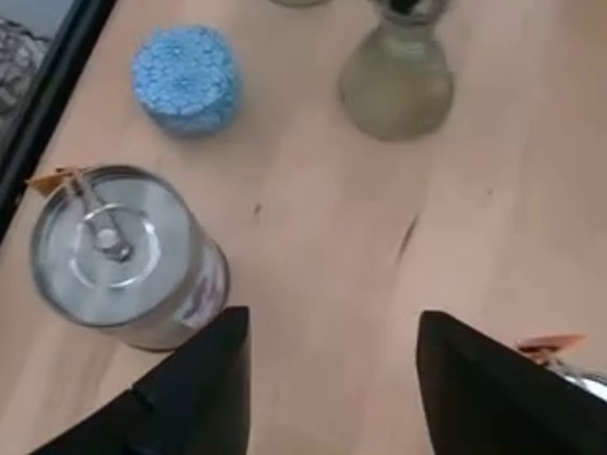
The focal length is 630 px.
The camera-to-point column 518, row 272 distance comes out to 34.9 centimeters.
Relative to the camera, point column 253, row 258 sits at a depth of 36.0 centimeters.
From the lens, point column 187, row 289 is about 27.9 centimeters away.
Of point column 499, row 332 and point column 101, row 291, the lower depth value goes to point column 101, row 291.
